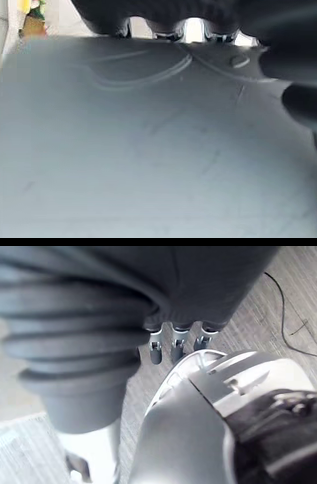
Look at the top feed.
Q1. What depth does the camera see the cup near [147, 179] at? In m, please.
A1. 0.073 m.

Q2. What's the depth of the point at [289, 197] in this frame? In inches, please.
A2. 2.7 in.

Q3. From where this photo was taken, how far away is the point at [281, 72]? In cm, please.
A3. 6.1 cm.

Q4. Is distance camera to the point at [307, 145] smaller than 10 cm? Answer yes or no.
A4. Yes.

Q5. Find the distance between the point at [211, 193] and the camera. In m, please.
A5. 0.070 m.

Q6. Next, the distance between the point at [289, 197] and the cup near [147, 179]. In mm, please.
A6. 40 mm.

